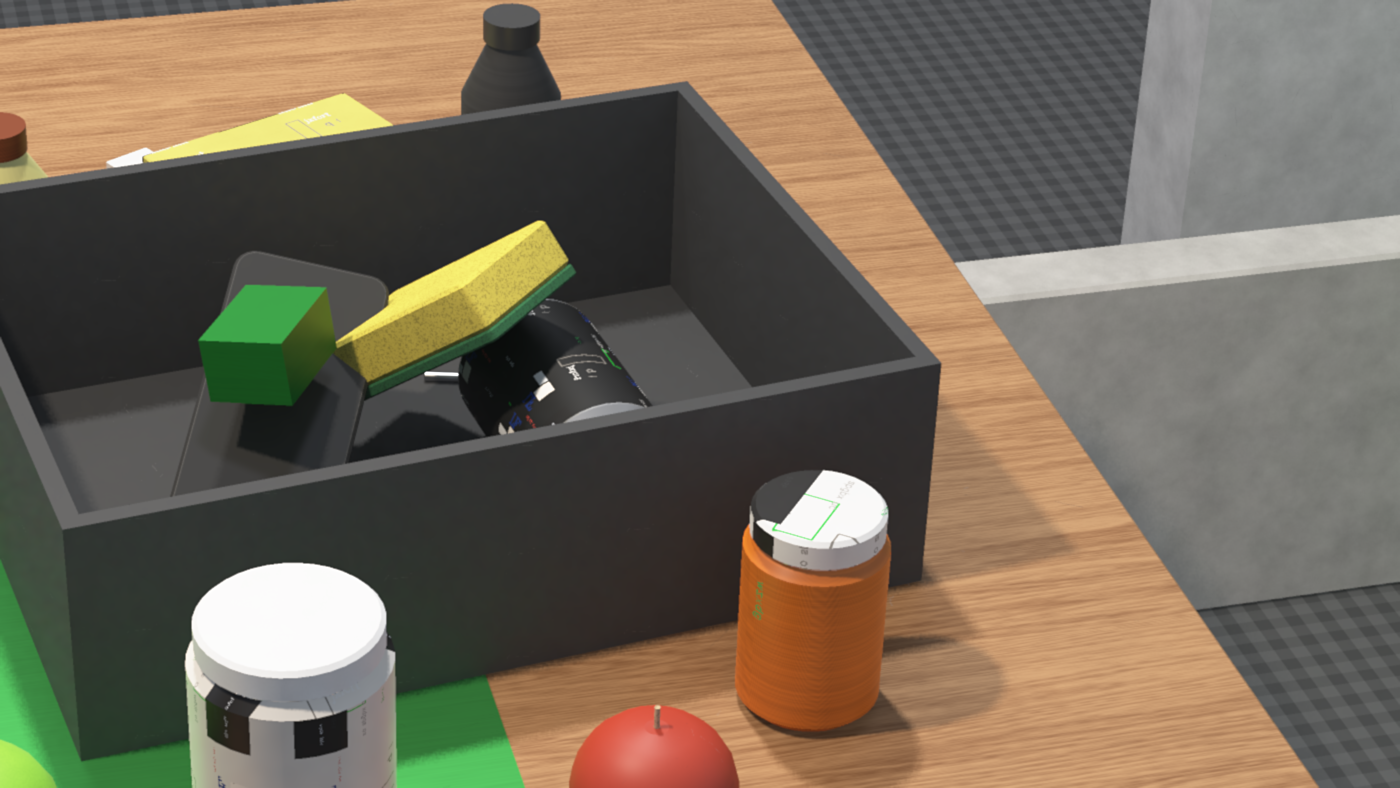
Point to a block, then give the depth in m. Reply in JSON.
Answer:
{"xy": [268, 344], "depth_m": 1.446}

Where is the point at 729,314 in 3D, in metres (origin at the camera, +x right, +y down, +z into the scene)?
(0.015, -0.041, 1.646)

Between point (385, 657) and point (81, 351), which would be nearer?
point (385, 657)

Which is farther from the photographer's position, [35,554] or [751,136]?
[751,136]

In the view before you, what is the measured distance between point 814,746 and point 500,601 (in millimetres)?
152

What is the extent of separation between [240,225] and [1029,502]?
417 millimetres

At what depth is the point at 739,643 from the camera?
1398mm

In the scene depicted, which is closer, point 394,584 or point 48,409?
point 394,584

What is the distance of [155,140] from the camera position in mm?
1847

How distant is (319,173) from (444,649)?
0.30 meters

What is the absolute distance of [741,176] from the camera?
1597 millimetres

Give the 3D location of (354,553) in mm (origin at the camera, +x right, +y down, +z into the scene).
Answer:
(-148, 68, 1361)

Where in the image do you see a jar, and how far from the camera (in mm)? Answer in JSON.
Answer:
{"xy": [291, 682], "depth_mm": 1208}

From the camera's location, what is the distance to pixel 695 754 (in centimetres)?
128.6

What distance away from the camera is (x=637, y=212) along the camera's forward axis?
1688 mm

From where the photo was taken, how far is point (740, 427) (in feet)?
4.62

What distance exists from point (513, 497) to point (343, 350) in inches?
6.98

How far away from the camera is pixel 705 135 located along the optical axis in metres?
1.63

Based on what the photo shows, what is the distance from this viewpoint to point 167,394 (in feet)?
5.27
